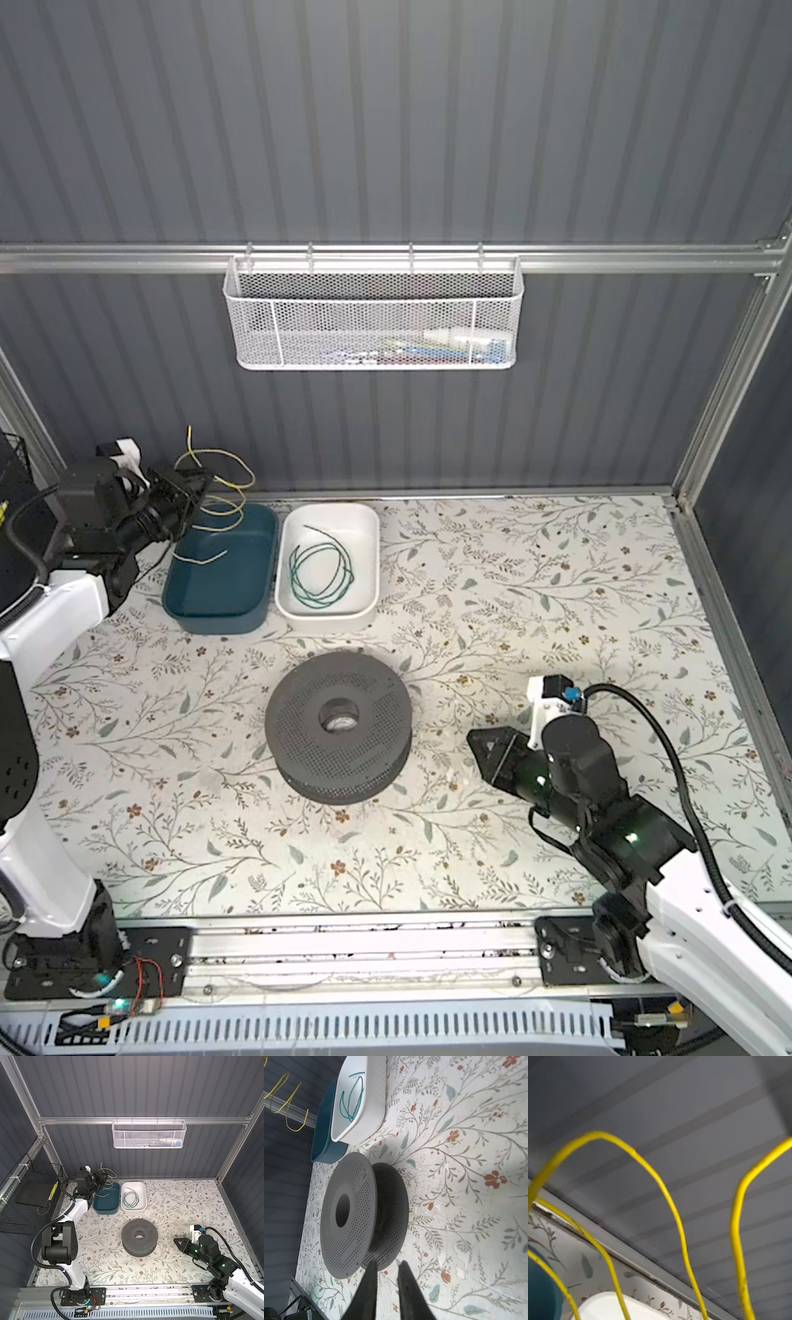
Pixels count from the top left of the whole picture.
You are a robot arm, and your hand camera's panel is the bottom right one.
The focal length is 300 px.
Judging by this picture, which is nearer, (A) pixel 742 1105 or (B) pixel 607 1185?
(A) pixel 742 1105

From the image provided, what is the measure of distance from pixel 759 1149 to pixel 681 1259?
0.252 metres

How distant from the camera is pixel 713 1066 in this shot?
0.916 ft

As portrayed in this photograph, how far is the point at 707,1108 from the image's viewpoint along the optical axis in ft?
1.014

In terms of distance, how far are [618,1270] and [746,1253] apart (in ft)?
0.625

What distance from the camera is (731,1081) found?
28.3 centimetres

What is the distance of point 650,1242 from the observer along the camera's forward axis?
489mm

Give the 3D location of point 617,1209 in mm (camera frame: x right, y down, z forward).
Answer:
(-51, 29, 447)

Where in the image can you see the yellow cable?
(740,1261)

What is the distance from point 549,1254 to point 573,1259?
2.7 centimetres

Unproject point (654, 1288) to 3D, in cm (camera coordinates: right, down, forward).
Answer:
(-0.7, 14.2, 47.4)

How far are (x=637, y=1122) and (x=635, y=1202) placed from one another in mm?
119

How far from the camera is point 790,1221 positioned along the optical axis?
1.299ft

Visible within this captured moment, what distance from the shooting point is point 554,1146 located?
0.388 metres

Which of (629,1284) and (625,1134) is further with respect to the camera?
(629,1284)

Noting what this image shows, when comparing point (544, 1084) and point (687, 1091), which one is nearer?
point (687, 1091)

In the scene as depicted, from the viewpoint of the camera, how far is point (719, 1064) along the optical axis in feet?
0.905

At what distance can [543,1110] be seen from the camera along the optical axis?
356mm
